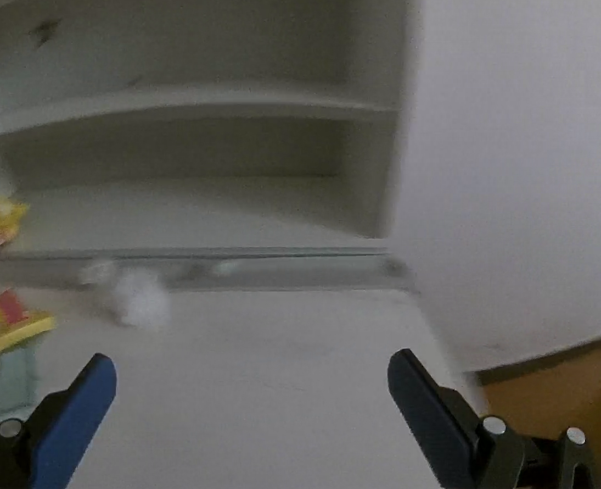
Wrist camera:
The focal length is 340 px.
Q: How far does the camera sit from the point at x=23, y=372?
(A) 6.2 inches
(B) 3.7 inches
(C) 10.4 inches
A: A
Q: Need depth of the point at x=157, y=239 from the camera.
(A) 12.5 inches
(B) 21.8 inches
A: A
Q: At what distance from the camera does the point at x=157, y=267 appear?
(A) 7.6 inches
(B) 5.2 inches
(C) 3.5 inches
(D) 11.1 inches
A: D
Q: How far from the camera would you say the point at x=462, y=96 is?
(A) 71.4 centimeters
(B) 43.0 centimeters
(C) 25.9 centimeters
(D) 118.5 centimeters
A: B
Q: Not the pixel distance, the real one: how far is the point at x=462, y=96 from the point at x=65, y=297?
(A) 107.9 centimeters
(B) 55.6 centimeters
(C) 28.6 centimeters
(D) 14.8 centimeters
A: B
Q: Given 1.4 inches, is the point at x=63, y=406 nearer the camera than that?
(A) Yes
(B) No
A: B
